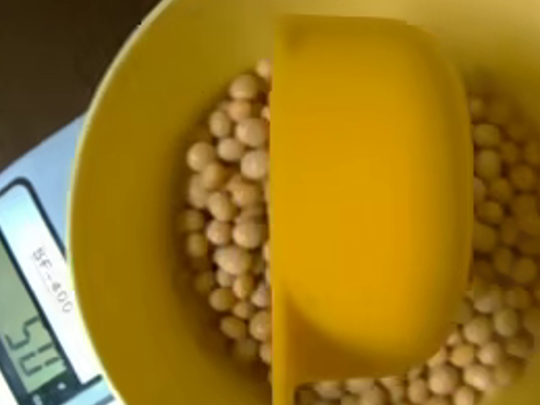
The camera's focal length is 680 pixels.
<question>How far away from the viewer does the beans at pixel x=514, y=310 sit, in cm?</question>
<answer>15.3</answer>
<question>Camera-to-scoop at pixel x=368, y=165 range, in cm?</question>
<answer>9.2</answer>
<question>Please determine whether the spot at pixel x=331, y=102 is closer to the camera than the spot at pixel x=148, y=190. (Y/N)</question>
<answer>Y</answer>
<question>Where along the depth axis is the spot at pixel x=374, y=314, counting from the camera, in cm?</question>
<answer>9.4</answer>
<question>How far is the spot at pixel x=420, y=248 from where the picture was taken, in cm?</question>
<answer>9.3</answer>
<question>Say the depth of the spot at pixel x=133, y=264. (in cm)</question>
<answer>15.0</answer>
